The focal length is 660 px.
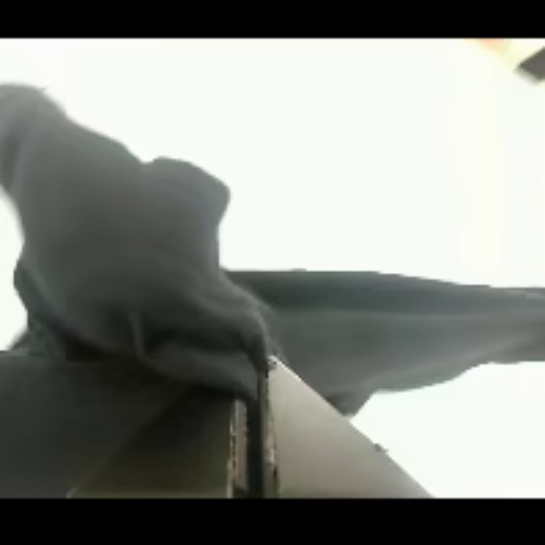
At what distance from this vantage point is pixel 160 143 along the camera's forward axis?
0.483 m

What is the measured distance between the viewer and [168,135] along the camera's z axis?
490mm

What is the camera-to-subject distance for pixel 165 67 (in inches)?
19.70

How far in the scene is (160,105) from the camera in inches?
19.29

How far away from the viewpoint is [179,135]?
0.497 metres

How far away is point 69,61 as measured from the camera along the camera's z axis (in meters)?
0.437
